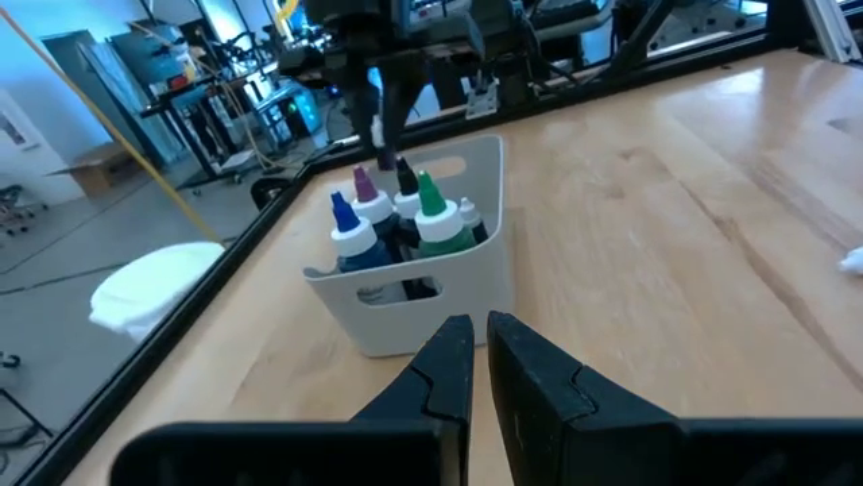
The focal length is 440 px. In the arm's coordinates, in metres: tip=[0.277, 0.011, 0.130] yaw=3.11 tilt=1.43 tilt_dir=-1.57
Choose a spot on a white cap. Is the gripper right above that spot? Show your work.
White cap: pixel (438, 227)
Where the gripper would land: below the picture
Gap right in the picture ≈ -0.020 m
Gap up in the picture ≈ 0.146 m
Picture right, in the arm's axes = (cos(yaw), sin(yaw)) = (cos(3.11), sin(3.11)) = (-1.000, 0.032)
Picture up, in the arm's axes = (-sin(yaw), cos(yaw)) = (-0.032, -1.000)
Move = gap right × picture right + gap up × picture up = -0.020 × (-1.000, 0.032) + 0.146 × (-0.032, -1.000) = (0.015, -0.147) m
Goal = tip + move = (0.277, 0.011) + (0.015, -0.147) = (0.292, -0.136) m
Length of the move = √(0.015² + (-0.147)²) = 0.148 m
Lined up (within 0.02 m)? 0.148 ≥ 0.02, so no
